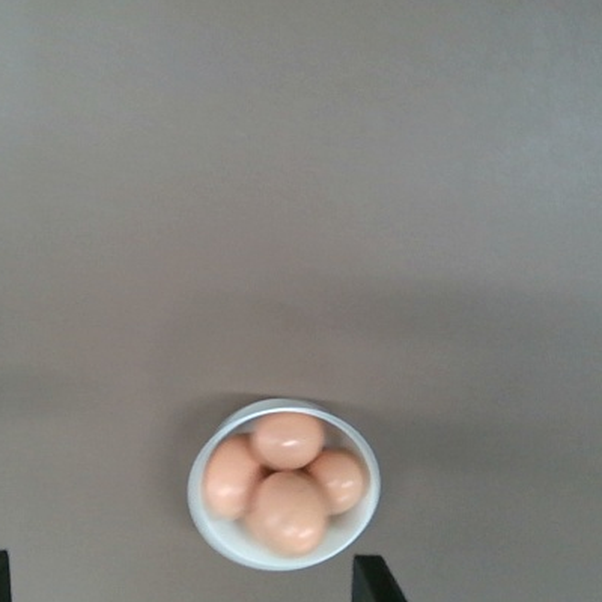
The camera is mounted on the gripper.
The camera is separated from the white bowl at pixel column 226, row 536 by 389 millimeters.
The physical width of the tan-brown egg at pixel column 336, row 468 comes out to 29 millimeters.
